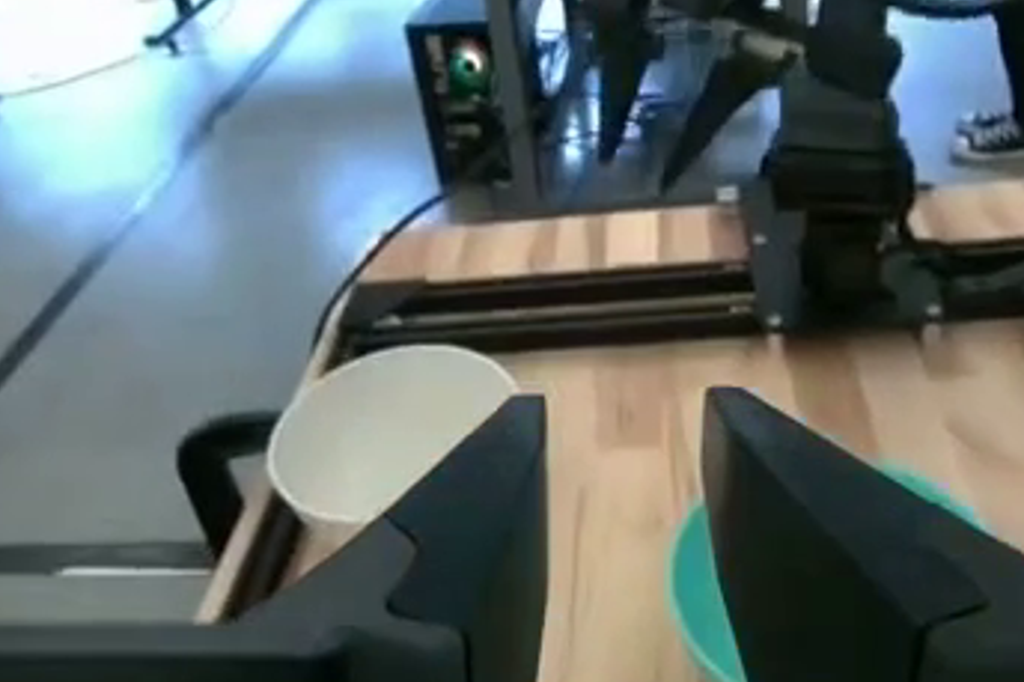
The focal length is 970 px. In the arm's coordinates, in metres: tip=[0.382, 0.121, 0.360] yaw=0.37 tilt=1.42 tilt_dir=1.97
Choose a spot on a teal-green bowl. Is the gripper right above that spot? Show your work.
Teal-green bowl: at (695, 600)
Spot straight below the gripper: below the image
Gap right in the image: about 0.018 m
Gap up in the image: about 0.235 m
Image right, in the arm's axes = (cos(yaw), sin(yaw)) = (cos(0.37), sin(0.37)) = (0.932, 0.362)
Image up, in the arm's axes = (-sin(yaw), cos(yaw)) = (-0.362, 0.932)
Move = gap right * image right + gap up * image up = 0.018 * (0.932, 0.362) + 0.235 * (-0.362, 0.932) = (-0.068, 0.226) m
New position = tip + move = (0.382, 0.121) + (-0.068, 0.226) = (0.314, 0.347) m
Length of the move = sqrt((-0.068)^2 + 0.226^2) = 0.236 m
Lined up (within 0.02 m)? 0.236 >= 0.02, so no
